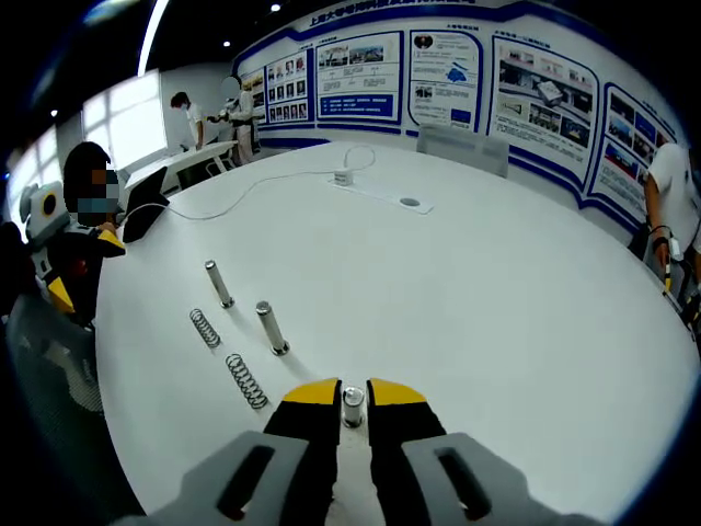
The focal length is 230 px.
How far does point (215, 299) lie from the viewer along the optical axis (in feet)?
0.775

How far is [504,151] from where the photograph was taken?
2.521ft

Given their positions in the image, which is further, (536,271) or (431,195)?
(431,195)

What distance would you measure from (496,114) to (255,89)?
3.604 m

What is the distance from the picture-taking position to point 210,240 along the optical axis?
1.107ft

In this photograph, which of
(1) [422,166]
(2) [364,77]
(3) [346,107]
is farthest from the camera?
(3) [346,107]

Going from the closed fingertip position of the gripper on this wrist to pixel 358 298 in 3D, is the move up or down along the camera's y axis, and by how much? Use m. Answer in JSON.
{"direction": "up", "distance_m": 0.032}

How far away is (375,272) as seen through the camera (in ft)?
0.907

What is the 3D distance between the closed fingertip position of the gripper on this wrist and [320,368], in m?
0.068

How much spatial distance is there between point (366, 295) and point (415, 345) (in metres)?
0.078

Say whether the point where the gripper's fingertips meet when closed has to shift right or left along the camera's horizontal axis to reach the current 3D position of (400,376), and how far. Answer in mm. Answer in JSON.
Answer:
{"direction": "right", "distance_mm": 34}

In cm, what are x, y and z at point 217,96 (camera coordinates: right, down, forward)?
(-253.0, -319.5, 277.8)

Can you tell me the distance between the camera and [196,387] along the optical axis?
152 millimetres

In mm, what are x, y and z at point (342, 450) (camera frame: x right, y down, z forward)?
(-9, 128, 127)

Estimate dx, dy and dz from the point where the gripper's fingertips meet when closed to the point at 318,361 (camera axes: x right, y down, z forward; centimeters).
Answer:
(-3.5, 1.6, 6.1)

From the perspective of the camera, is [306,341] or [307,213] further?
[307,213]

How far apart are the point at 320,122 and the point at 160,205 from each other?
2591 millimetres

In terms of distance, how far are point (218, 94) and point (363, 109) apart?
10.185 ft

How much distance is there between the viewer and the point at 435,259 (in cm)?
29.9

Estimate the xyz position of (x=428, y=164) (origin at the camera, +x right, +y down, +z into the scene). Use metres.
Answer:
(0.264, -0.375, 0.733)

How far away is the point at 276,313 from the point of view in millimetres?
225

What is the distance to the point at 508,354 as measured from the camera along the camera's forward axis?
18.2cm

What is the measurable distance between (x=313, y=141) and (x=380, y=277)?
3032 millimetres

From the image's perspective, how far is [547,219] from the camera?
17.79 inches

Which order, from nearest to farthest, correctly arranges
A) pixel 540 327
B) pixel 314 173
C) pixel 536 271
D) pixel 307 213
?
1. pixel 540 327
2. pixel 536 271
3. pixel 307 213
4. pixel 314 173

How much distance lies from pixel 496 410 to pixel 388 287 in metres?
0.173

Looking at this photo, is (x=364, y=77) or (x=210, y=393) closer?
(x=210, y=393)
